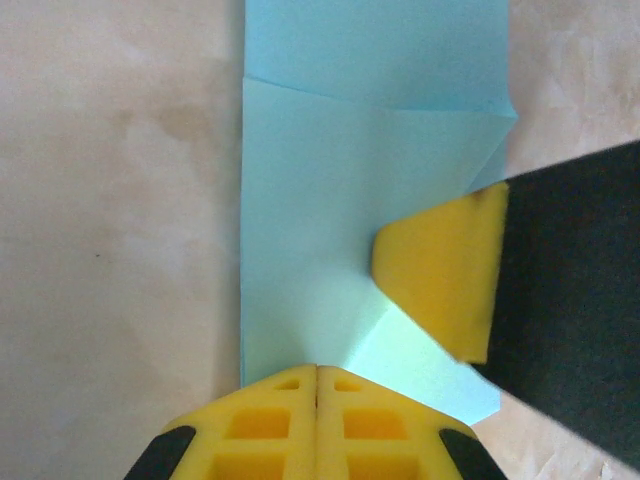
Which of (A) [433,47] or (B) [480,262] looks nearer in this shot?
(B) [480,262]

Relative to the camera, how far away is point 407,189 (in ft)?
0.36

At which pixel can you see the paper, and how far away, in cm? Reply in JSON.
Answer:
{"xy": [331, 200], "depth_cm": 9.5}

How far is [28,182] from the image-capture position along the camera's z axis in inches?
2.53

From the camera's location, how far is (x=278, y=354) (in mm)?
90

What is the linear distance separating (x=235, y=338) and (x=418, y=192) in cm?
6.4

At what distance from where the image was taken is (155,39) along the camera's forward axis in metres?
0.07

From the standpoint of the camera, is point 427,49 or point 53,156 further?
point 427,49

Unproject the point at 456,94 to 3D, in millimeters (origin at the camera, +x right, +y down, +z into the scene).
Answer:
(43, -45, 119)

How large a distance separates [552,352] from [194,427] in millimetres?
59

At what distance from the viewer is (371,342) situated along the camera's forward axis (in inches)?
4.13

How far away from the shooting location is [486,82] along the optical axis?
127 millimetres

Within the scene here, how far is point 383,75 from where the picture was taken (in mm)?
103

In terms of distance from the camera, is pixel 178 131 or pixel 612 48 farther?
pixel 612 48

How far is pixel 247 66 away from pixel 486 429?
13.9 cm

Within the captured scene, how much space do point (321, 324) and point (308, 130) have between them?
1.82 inches

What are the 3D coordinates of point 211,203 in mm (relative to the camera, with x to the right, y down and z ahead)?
(-21, -8, 81)

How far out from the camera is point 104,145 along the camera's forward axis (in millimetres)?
70
